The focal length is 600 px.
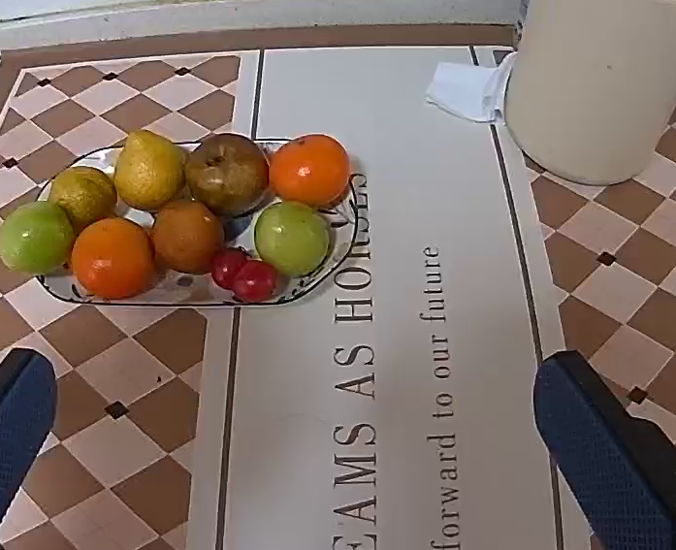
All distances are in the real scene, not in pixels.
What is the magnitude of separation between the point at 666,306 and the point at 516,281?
5.28 inches

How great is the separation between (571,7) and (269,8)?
0.338 m

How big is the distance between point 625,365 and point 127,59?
57.5 centimetres

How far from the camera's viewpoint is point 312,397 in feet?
1.369

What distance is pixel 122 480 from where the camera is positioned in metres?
0.384

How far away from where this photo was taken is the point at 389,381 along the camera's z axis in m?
0.422

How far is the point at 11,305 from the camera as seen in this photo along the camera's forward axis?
0.451m

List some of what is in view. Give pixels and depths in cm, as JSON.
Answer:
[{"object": "cream utensil holder", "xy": [612, 69], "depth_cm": 39.4}, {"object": "patterned oval plate", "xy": [338, 247], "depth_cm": 44.9}, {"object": "brown fruit", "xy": [226, 172], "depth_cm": 43.8}, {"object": "yellow pear-shaped fruit", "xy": [150, 168], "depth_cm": 44.1}]

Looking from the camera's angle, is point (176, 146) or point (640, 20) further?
point (176, 146)

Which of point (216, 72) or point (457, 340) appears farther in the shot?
point (216, 72)

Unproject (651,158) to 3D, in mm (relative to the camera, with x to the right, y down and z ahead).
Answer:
(296, -98, 499)

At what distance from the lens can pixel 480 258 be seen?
0.470 meters

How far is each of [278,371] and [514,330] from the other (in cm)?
17.7

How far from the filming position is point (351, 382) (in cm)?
42.2

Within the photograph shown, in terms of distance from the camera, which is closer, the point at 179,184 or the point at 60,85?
the point at 179,184

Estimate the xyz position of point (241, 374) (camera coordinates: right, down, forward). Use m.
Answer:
(-0.069, 0.073, 0.426)

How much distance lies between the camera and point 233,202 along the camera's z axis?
1.469ft

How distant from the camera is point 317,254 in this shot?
1.398 ft
